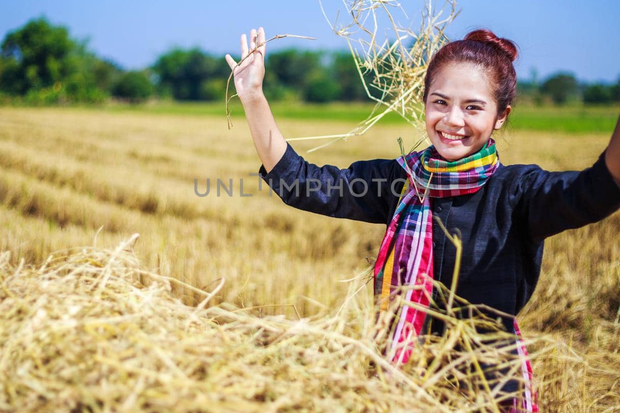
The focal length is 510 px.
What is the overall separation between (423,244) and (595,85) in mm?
73489

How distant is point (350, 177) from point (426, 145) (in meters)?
1.17

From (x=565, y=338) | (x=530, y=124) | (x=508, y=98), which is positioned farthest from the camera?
(x=530, y=124)

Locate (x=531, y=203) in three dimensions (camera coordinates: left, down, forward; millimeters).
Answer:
(-822, -11, 1878)

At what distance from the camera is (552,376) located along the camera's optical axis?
2911 mm

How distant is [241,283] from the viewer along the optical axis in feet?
12.6

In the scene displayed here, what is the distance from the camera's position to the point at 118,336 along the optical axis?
1.44m

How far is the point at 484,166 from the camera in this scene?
6.55 feet

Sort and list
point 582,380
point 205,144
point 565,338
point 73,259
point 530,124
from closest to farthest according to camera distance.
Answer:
point 73,259 < point 582,380 < point 565,338 < point 205,144 < point 530,124

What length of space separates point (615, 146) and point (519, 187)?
17.8 inches

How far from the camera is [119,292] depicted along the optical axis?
1.72 m

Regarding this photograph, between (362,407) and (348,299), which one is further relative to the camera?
(348,299)

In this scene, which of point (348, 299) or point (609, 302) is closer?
point (348, 299)

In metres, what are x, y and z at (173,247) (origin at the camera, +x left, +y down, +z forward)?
(1.16, 0.35, 4.30)

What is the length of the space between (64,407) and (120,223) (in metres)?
4.50

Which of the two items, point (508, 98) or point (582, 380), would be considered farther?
point (582, 380)

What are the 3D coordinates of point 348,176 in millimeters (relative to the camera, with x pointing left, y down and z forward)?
(-174, -138, 2270)

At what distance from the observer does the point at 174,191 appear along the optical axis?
7.09 meters

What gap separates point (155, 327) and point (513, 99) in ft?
5.66

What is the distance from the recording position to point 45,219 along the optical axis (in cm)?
557

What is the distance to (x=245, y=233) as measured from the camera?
572cm

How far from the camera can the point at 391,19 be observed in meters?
2.71

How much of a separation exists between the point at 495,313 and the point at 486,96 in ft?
2.80
